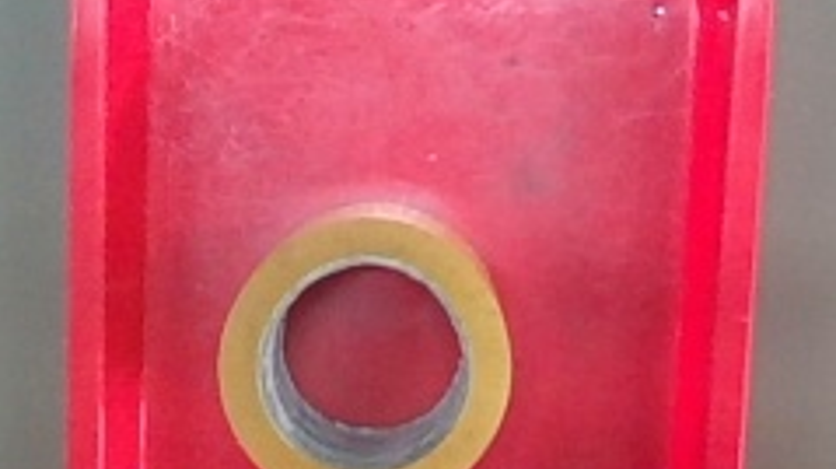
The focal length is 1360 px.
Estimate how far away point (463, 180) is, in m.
0.547
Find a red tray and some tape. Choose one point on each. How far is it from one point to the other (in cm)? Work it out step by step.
Red tray: at (414, 155), depth: about 54.5 cm
Tape: at (337, 463), depth: about 51.5 cm
Offset in the image plane: about 12.1 cm
Depth offset = 54.5 - 51.5 = 3.0 cm
Total distance = sqrt(offset in the image plane^2 + depth offset^2) = sqrt(12.1^2 + 3.0^2) = 12.5 cm
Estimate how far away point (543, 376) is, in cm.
55.6
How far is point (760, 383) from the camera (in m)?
0.559
